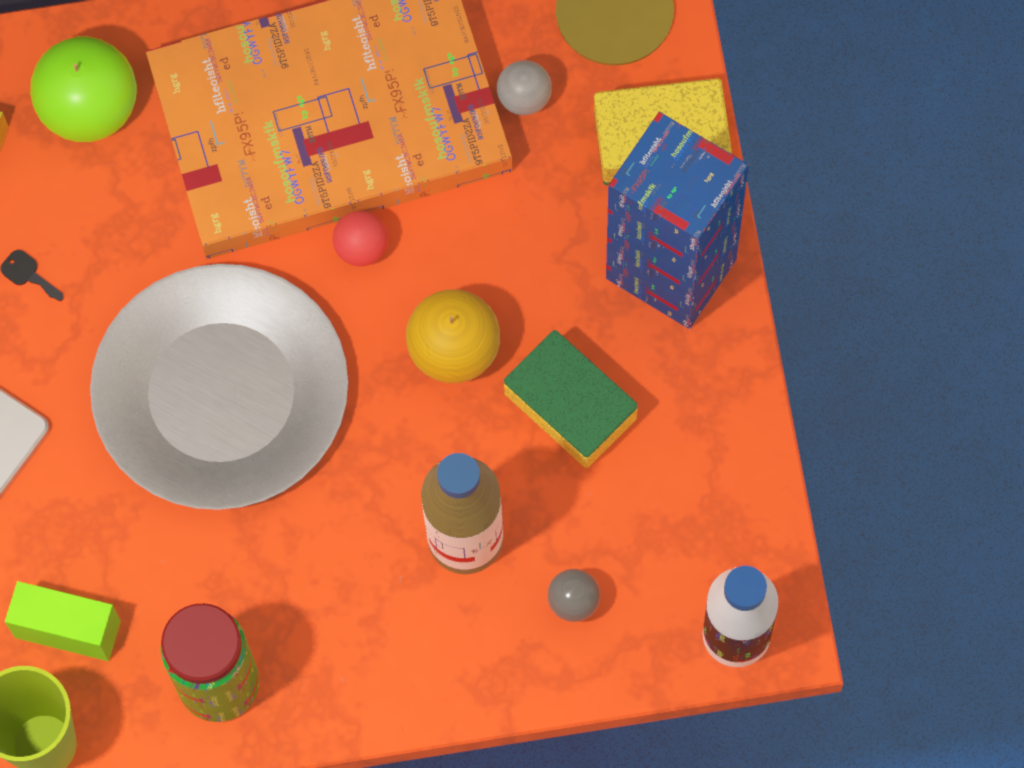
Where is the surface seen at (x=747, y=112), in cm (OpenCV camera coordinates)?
(24.6, -28.3, 362.7)

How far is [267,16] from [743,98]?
1.010m

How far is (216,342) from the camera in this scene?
2667 millimetres

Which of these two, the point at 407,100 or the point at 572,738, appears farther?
the point at 572,738

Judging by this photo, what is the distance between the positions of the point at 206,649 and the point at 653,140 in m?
0.484

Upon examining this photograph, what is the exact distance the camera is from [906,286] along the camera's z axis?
140.37 inches

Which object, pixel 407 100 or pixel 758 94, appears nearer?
pixel 407 100

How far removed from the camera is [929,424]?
11.547ft

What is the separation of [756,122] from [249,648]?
127.9cm

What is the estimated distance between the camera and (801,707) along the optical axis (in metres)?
3.432

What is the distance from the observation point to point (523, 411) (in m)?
2.647

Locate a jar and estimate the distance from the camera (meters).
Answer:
(209, 662), 2.456 meters

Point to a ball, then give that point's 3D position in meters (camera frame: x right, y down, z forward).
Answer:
(573,595), at (0.045, 0.156, 2.564)

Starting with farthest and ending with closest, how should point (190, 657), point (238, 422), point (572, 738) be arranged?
point (572, 738) → point (238, 422) → point (190, 657)

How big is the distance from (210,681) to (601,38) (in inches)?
24.62

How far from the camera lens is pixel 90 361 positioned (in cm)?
266.8

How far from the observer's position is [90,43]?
8.780 ft

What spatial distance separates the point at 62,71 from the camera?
2.662 metres

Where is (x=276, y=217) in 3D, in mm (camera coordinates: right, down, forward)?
(-181, -128, 2668)
